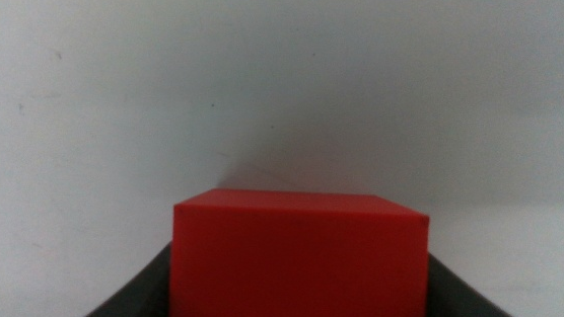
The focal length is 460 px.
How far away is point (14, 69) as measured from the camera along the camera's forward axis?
0.144 m

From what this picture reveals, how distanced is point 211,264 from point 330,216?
27 mm

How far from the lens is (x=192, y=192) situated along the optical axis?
145mm

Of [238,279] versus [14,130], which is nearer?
[238,279]

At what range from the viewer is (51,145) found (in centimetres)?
14.5

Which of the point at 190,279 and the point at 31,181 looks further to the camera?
the point at 31,181

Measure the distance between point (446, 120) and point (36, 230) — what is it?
13.5 cm

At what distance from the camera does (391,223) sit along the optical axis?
98 mm

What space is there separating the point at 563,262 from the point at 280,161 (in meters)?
0.093

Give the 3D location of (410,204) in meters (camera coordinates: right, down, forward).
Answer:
(0.040, 0.014, 0.145)

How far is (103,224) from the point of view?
145mm

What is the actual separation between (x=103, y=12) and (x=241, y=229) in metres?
0.091

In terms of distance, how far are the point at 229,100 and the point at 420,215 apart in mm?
70

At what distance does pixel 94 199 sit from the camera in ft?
0.476

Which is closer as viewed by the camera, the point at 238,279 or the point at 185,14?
the point at 238,279

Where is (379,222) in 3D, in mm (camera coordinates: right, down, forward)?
(20, 13, 97)

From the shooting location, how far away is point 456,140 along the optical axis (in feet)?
0.475

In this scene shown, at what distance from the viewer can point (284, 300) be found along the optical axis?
9.5cm

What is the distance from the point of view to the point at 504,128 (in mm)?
145

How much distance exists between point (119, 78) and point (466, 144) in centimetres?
11.1

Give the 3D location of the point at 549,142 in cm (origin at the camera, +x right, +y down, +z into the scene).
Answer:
(8.2, -0.5, 14.5)
